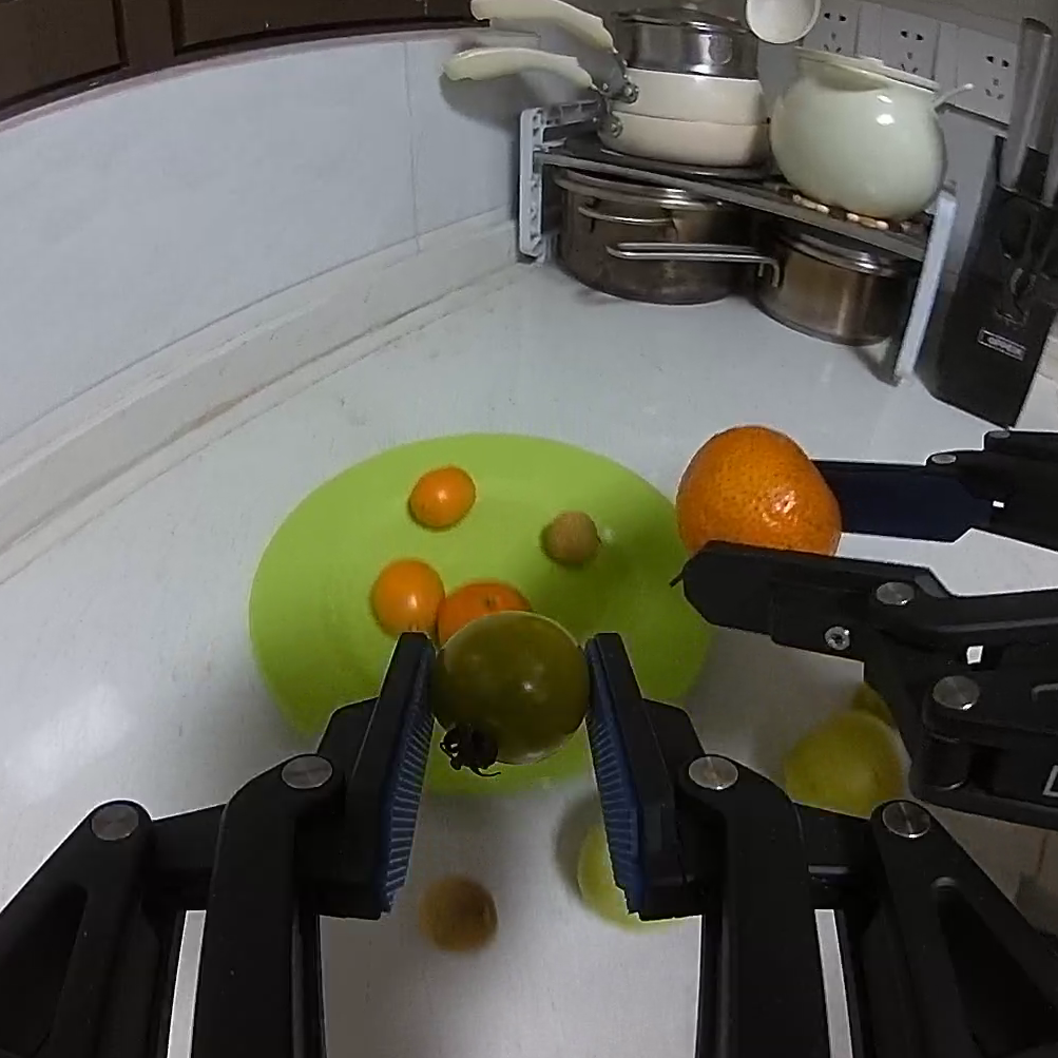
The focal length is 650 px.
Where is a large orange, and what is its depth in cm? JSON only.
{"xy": [760, 494], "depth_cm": 12.9}
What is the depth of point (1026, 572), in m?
0.317
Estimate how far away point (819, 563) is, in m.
0.110
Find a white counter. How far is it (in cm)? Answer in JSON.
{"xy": [116, 573], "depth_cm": 32.8}
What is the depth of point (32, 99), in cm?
28.7
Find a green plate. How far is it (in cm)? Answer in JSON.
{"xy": [327, 552], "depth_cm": 32.3}
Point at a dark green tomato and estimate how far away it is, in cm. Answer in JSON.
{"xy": [512, 689], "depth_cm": 10.2}
